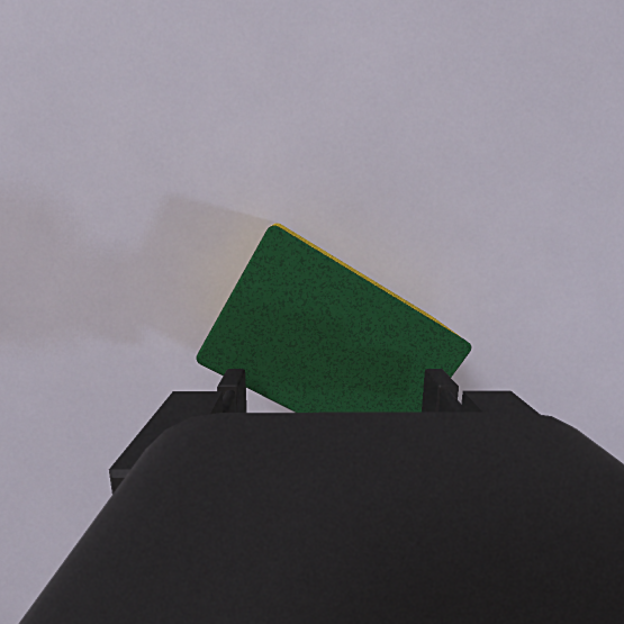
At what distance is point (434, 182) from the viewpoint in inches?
6.20

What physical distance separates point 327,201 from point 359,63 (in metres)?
0.054

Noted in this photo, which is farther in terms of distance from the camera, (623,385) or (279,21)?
(623,385)

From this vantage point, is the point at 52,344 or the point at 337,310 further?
the point at 52,344

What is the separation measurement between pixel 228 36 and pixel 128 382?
0.153 m

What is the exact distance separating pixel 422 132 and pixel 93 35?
5.18 inches

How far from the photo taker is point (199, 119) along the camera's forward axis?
0.146 meters

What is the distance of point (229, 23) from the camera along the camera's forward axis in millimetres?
138

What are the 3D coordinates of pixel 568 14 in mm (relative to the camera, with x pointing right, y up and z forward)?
(101, 117, 144)

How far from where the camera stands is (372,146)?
15.2 cm

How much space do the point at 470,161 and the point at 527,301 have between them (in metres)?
0.072

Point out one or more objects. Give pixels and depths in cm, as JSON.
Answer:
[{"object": "sponge", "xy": [325, 334], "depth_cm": 13.1}]

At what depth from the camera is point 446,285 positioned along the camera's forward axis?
170 millimetres

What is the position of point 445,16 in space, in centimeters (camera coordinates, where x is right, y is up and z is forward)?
(5.2, 11.5, 14.1)

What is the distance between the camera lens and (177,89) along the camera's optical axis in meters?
0.142

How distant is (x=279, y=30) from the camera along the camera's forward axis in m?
0.139

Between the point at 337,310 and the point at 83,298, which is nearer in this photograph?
the point at 337,310

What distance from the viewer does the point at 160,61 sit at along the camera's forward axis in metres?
0.140
